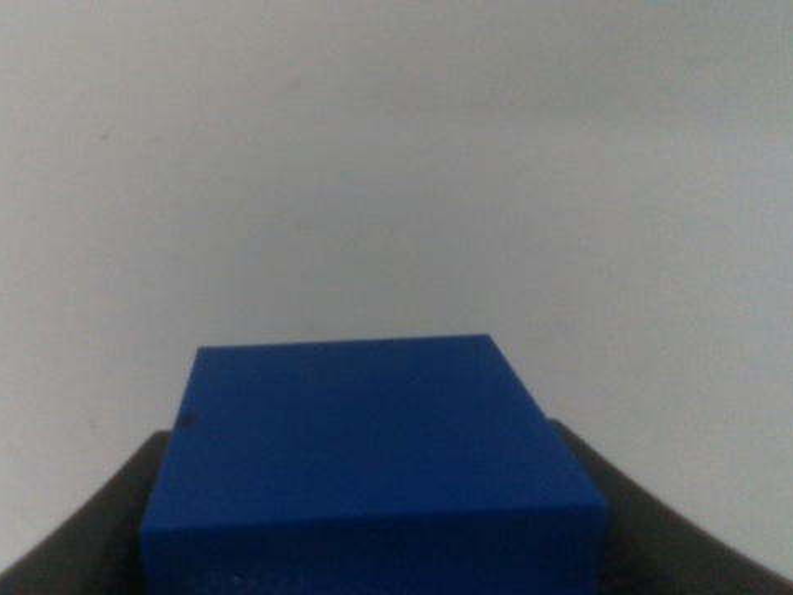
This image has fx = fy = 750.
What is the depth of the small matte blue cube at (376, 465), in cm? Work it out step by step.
True span ≈ 5.7 cm
Edges: (162, 465), (577, 465)
Span in the image = 577 - 162 = 415 px
Depth = focal length · true span / span in the image = 750 · 5.7 / 415 = 10.3 cm
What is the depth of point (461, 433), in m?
0.117
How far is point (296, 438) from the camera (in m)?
0.113
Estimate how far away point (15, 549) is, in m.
0.224
